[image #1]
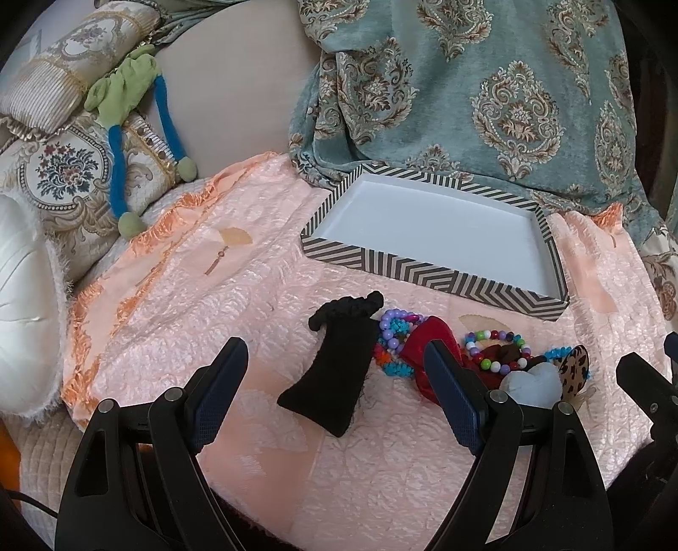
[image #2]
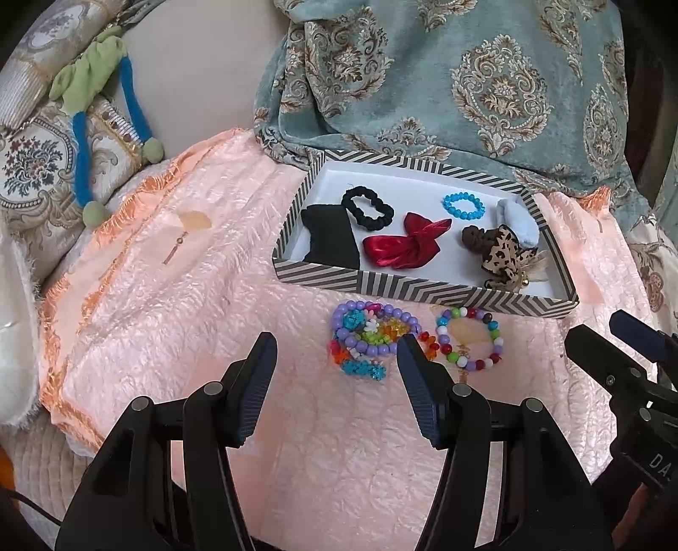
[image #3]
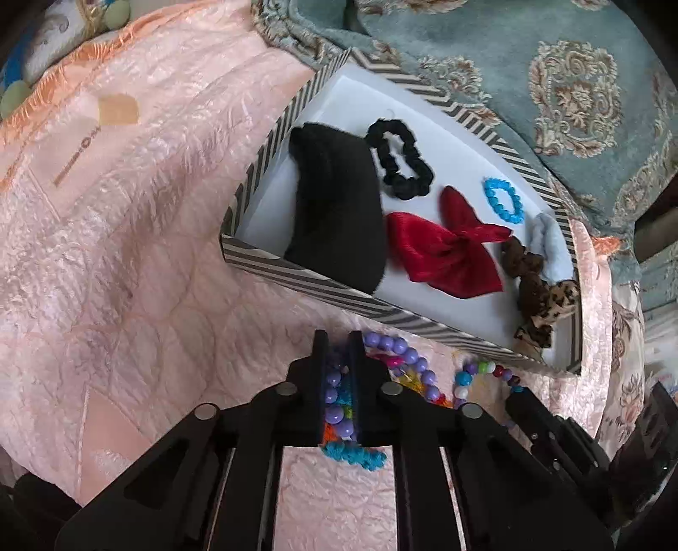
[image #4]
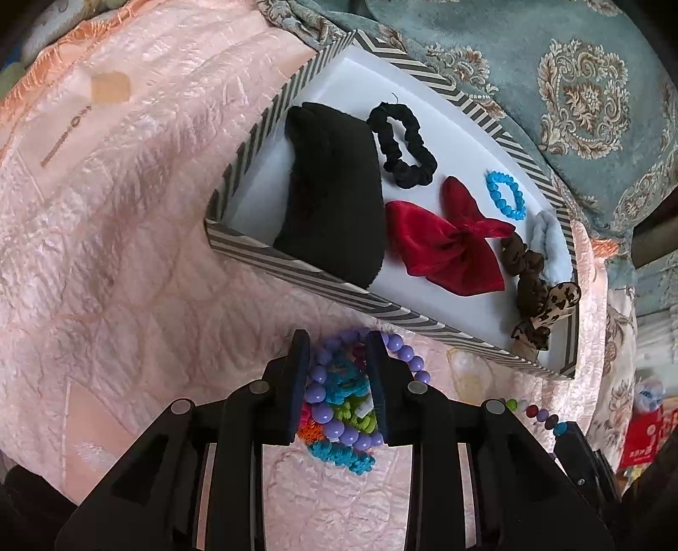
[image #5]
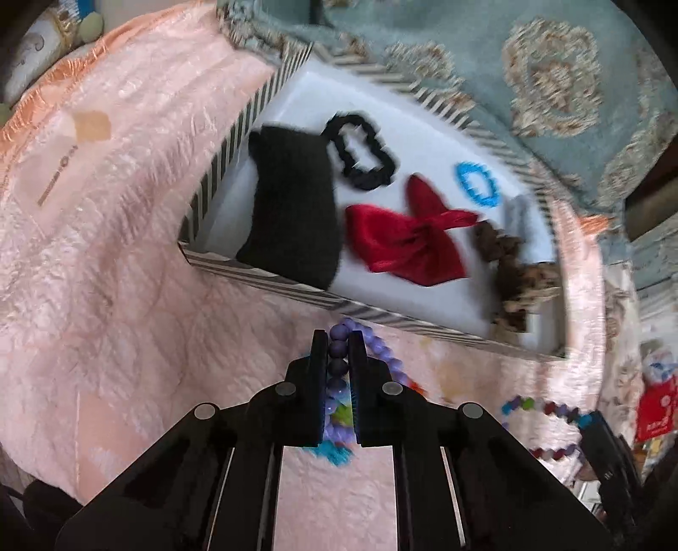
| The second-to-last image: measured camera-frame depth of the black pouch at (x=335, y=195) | 4.5 inches. |
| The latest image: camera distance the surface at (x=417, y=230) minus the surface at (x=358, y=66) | -1.2 inches. |
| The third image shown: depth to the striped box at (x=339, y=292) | 4.4 inches. |
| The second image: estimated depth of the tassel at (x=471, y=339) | 8.4 inches. |
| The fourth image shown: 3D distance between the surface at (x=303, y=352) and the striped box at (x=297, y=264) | 1.4 inches. |
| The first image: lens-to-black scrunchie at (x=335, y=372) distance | 7.4 inches. |
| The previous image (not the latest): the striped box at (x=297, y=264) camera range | 3.6 inches. |
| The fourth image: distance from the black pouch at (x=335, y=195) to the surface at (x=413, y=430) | 3.8 inches. |
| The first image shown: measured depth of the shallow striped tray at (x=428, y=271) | 10.2 inches. |
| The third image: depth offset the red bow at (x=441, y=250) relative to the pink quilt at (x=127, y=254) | 2.2 inches. |
